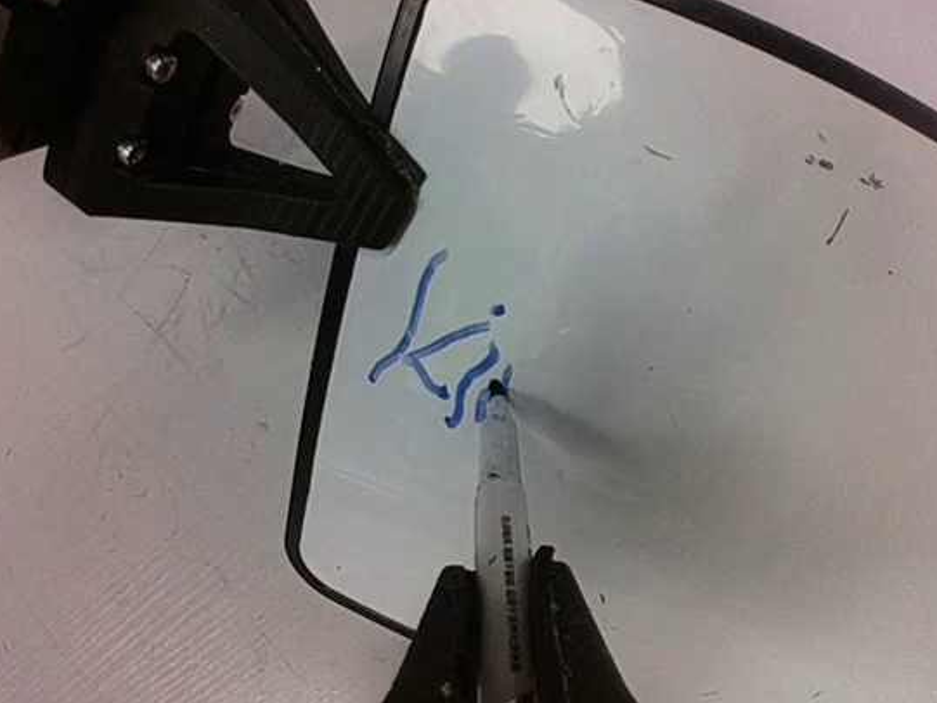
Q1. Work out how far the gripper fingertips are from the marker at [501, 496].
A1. 0.017 metres.

